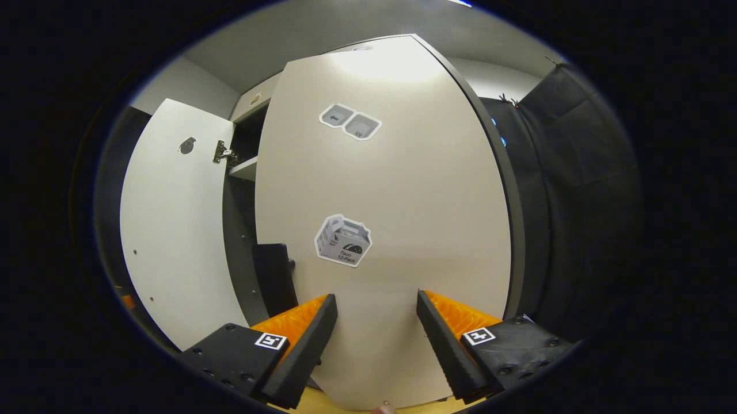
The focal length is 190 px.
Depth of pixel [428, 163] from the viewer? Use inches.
6 in
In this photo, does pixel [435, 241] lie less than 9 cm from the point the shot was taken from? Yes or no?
no
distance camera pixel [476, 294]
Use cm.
13 cm
